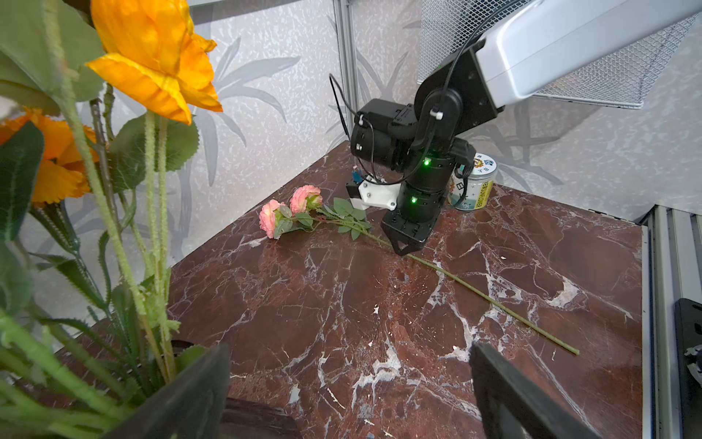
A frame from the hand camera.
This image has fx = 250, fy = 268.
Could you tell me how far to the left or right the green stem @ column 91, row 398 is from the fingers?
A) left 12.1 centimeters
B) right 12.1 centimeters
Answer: A)
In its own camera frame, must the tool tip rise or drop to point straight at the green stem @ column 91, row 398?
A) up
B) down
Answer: B)
